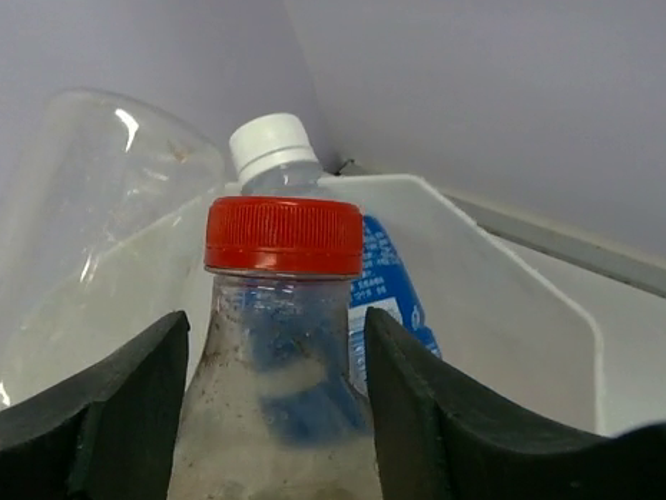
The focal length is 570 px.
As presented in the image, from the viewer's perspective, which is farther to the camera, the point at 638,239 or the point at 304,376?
the point at 638,239

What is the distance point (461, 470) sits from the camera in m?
0.062

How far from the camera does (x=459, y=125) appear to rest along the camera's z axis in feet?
1.769

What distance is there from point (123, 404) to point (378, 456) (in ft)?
0.180

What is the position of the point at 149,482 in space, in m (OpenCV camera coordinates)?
(-0.034, 0.043, 0.102)

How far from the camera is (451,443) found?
6.9 centimetres

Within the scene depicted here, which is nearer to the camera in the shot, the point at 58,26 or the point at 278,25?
the point at 58,26

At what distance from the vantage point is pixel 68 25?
44.9 cm

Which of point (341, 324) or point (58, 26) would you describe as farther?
point (58, 26)

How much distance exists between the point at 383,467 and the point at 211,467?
0.122 ft

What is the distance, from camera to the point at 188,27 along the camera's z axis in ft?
1.714

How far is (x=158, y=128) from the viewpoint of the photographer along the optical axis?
536 mm

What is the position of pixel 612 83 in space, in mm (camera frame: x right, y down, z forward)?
(195, -116, 407)

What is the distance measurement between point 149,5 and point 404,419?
0.500 meters

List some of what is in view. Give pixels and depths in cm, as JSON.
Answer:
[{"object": "red-capped bottle", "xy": [282, 241], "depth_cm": 12.1}]

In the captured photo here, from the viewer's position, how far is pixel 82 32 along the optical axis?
0.459 metres

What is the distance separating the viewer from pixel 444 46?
0.486 metres

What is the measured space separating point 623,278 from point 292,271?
442 millimetres
